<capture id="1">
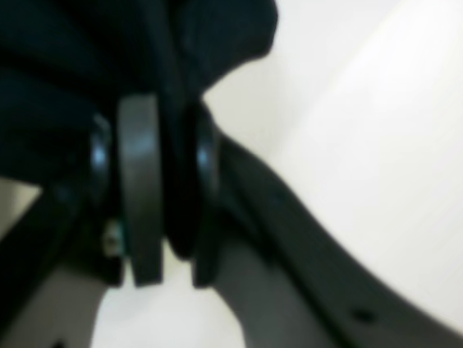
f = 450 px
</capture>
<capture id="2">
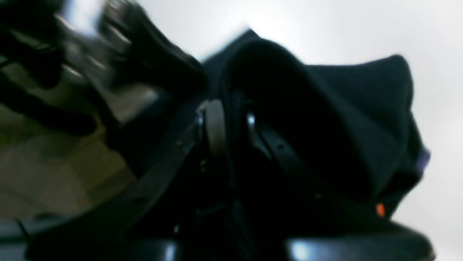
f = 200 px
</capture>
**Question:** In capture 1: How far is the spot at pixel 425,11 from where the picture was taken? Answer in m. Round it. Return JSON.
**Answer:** {"value_m": 0.26}

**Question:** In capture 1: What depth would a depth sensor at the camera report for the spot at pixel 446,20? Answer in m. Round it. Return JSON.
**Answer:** {"value_m": 0.27}

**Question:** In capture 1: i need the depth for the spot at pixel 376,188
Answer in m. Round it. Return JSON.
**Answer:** {"value_m": 0.28}

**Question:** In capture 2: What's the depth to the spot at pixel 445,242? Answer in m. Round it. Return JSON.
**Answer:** {"value_m": 0.19}

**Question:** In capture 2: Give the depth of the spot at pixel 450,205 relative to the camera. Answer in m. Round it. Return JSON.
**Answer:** {"value_m": 0.20}

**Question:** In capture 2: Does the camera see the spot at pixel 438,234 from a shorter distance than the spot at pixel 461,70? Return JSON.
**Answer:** {"value": true}

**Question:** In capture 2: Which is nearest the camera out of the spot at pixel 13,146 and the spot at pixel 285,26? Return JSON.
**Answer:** {"value": "spot at pixel 285,26"}

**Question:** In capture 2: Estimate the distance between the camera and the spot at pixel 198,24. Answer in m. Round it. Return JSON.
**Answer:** {"value_m": 0.25}

